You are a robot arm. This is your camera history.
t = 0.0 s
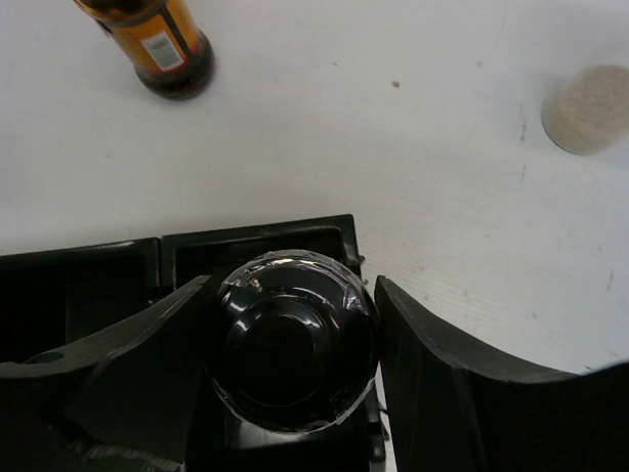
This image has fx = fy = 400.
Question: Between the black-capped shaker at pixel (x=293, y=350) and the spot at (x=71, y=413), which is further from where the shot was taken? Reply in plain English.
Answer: Out of the spot at (x=71, y=413) and the black-capped shaker at pixel (x=293, y=350), the one further from the camera is the black-capped shaker at pixel (x=293, y=350).

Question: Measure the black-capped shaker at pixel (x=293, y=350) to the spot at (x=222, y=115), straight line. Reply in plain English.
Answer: The distance separating the black-capped shaker at pixel (x=293, y=350) and the spot at (x=222, y=115) is roughly 274 millimetres.

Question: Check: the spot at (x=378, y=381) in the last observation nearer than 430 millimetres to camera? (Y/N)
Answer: Y.

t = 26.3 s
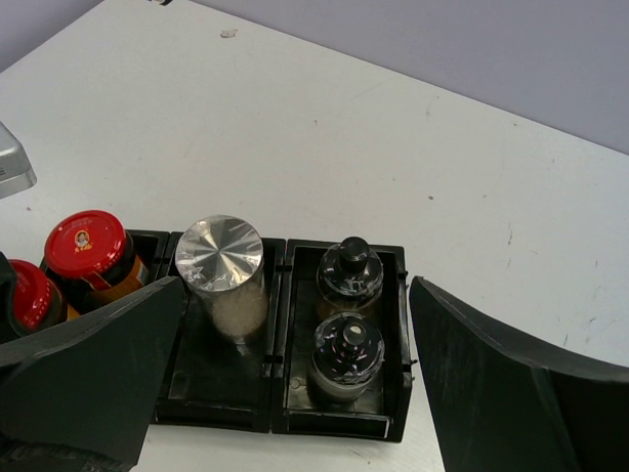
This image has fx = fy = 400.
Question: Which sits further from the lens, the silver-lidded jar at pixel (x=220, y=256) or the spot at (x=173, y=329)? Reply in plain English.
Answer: Comparing the silver-lidded jar at pixel (x=220, y=256) and the spot at (x=173, y=329), the more distant object is the silver-lidded jar at pixel (x=220, y=256).

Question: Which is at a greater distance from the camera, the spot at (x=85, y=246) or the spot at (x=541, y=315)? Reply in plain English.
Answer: For the spot at (x=85, y=246) versus the spot at (x=541, y=315), the deeper object is the spot at (x=541, y=315).

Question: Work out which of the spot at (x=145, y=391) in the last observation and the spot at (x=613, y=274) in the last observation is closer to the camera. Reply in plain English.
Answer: Of the spot at (x=145, y=391) in the last observation and the spot at (x=613, y=274) in the last observation, the shallower in depth is the spot at (x=145, y=391) in the last observation.

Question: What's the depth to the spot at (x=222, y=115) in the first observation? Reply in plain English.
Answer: The distance between the lens and the spot at (x=222, y=115) in the first observation is 345 millimetres.

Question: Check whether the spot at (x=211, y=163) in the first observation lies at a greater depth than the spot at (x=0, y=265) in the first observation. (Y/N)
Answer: Y.

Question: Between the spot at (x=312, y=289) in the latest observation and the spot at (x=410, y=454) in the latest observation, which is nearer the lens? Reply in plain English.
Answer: Of the spot at (x=312, y=289) in the latest observation and the spot at (x=410, y=454) in the latest observation, the one nearer the lens is the spot at (x=410, y=454) in the latest observation.

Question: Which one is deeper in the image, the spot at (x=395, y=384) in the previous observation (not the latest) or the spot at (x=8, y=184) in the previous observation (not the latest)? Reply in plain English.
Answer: From the camera's viewpoint, the farther of the spot at (x=8, y=184) in the previous observation (not the latest) and the spot at (x=395, y=384) in the previous observation (not the latest) is the spot at (x=8, y=184) in the previous observation (not the latest).

